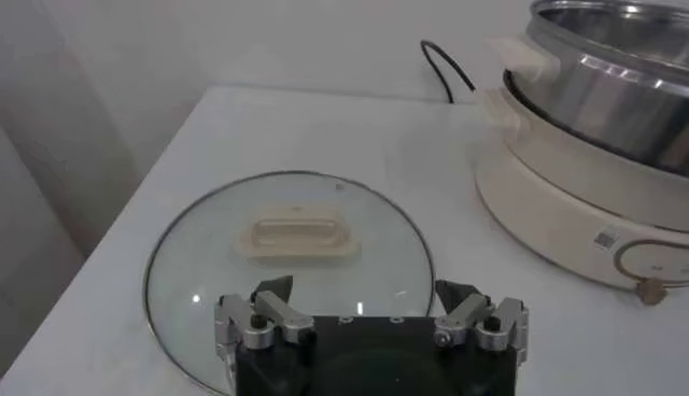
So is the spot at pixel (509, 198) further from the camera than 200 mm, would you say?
Yes
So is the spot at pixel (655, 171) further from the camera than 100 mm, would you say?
Yes
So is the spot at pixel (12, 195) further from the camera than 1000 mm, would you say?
No
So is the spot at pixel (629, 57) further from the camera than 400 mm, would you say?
No
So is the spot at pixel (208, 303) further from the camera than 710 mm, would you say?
No
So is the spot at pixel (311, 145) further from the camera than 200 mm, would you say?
Yes
